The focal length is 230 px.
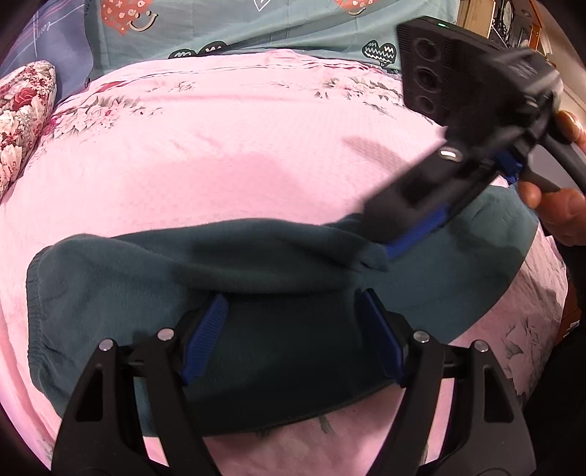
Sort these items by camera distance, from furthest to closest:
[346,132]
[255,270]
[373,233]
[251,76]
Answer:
[251,76], [346,132], [255,270], [373,233]

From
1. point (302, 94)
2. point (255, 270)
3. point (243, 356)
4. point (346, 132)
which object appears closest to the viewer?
point (243, 356)

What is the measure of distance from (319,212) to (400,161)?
14.6 cm

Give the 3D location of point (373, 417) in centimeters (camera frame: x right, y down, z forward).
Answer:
(4.3, 9.8, 8.3)

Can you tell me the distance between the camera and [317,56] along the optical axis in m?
0.46

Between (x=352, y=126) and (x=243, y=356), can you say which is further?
(x=352, y=126)

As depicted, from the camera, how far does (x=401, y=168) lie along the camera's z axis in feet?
0.76

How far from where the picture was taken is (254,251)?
0.399 feet

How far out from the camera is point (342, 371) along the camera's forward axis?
0.314 feet

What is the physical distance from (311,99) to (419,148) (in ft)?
0.59

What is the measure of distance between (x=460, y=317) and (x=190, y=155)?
0.26 m

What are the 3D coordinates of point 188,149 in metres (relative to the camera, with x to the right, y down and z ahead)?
(-0.105, -0.084, 0.201)

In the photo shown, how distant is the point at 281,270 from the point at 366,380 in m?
0.08

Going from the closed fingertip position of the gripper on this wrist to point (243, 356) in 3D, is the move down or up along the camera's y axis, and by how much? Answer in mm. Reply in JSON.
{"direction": "down", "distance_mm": 25}

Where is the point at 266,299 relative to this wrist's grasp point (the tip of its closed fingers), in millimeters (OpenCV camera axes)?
(-13, 0, -16)

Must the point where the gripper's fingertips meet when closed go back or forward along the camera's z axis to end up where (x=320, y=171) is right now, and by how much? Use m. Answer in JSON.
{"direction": "forward", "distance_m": 0.074}

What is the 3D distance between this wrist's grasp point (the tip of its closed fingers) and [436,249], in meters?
0.12

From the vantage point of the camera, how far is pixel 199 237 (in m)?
0.12

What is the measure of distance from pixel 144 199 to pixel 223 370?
14.8cm

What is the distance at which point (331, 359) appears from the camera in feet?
0.33

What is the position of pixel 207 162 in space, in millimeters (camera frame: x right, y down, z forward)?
(-79, -65, 192)

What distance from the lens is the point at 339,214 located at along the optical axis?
17.5cm

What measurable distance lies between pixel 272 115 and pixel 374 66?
519 millimetres

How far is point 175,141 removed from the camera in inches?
8.20

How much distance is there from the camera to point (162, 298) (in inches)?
4.04

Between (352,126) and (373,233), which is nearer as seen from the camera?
(373,233)

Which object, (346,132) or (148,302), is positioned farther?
(346,132)
